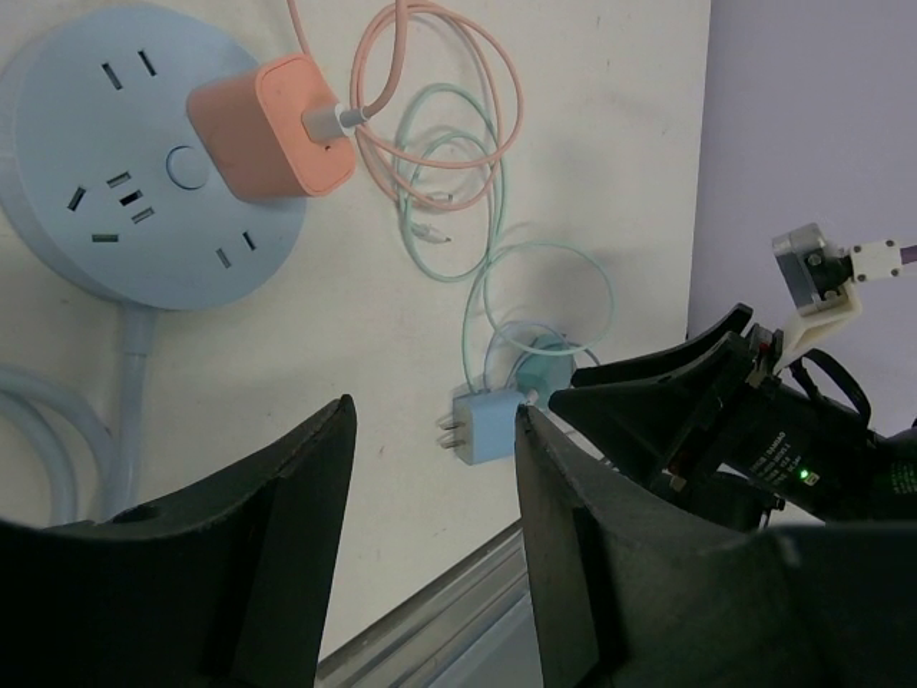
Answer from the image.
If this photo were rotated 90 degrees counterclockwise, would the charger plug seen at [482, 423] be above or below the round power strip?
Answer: above
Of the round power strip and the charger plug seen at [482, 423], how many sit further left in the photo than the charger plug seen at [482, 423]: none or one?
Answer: one
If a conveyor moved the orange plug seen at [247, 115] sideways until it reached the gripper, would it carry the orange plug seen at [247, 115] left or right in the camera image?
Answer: right
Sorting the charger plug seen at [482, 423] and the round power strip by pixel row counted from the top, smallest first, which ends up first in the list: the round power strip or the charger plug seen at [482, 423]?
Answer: the round power strip
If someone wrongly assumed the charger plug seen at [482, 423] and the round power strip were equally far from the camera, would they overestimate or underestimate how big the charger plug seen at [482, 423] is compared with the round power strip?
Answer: underestimate
